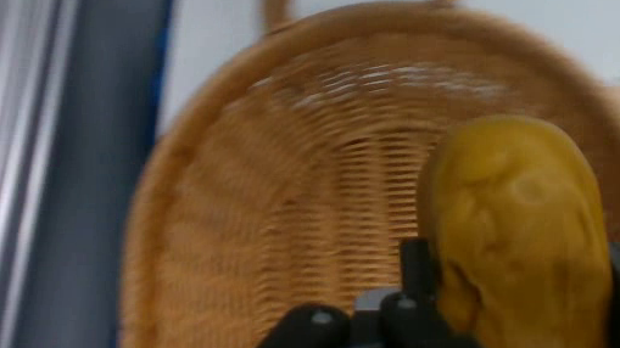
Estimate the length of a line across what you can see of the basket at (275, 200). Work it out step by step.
Actual span ≈ 25.3 cm
Opposite edges: (131, 211), (592, 79)
Span in the image = √((592 − 131)² + (211 − 79)²) = 480 px
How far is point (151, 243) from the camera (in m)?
0.40
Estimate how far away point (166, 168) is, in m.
0.40
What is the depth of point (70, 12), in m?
0.50
